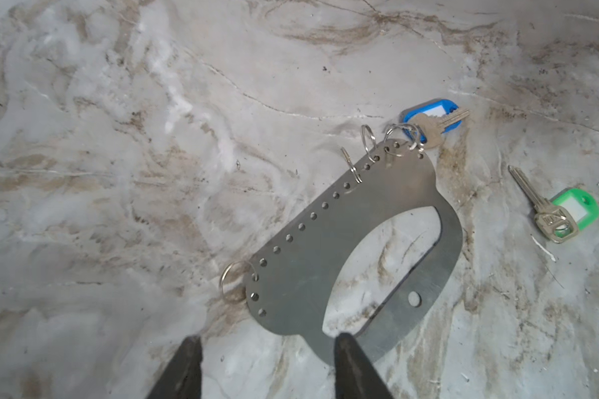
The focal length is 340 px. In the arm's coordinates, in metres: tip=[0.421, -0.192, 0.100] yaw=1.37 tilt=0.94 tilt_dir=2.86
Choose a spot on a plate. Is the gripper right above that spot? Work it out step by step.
Plate: pixel (311, 265)
Spot straight below the gripper: (243, 355)
Offset right in the image ≈ 0.038 m
Offset up in the image ≈ 0.042 m
Image right, in the arm's axes = (cos(yaw), sin(yaw)) = (cos(1.37), sin(1.37)) = (0.199, 0.980)
Image up, in the arm's axes = (-sin(yaw), cos(yaw)) = (-0.980, 0.199)
Move = offset right * image right + offset up * image up = 0.038 * (0.199, 0.980) + 0.042 * (-0.980, 0.199) = (-0.034, 0.046) m
Target = tip + move = (0.421, -0.192) + (-0.034, 0.046) = (0.387, -0.146) m
Distance to move = sqrt((-0.034)^2 + 0.046^2) = 0.057 m
Lined up (within 0.02 m)? 0.057 >= 0.02, so no
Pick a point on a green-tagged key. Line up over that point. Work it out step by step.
Green-tagged key: pixel (567, 213)
Spot straight below the gripper: (243, 355)
Offset right in the image ≈ 0.215 m
Offset up in the image ≈ 0.075 m
Image right, in the arm's axes = (cos(yaw), sin(yaw)) = (cos(1.37), sin(1.37)) = (0.199, 0.980)
Image up, in the arm's axes = (-sin(yaw), cos(yaw)) = (-0.980, 0.199)
Move = offset right * image right + offset up * image up = 0.215 * (0.199, 0.980) + 0.075 * (-0.980, 0.199) = (-0.031, 0.226) m
Target = tip + move = (0.421, -0.192) + (-0.031, 0.226) = (0.390, 0.034) m
Distance to move = sqrt((-0.031)^2 + 0.226^2) = 0.228 m
Lined up already (within 0.02 m)? 0.228 >= 0.02, so no
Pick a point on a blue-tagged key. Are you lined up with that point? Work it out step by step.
Blue-tagged key: pixel (434, 120)
Spot straight below the gripper: (243, 355)
Offset right in the image ≈ 0.134 m
Offset up in the image ≈ 0.138 m
Image right, in the arm's axes = (cos(yaw), sin(yaw)) = (cos(1.37), sin(1.37)) = (0.199, 0.980)
Image up, in the arm's axes = (-sin(yaw), cos(yaw)) = (-0.980, 0.199)
Move = offset right * image right + offset up * image up = 0.134 * (0.199, 0.980) + 0.138 * (-0.980, 0.199) = (-0.109, 0.159) m
Target = tip + move = (0.421, -0.192) + (-0.109, 0.159) = (0.312, -0.033) m
Distance to move = sqrt((-0.109)^2 + 0.159^2) = 0.193 m
Lined up (within 0.02 m)? 0.193 >= 0.02, so no
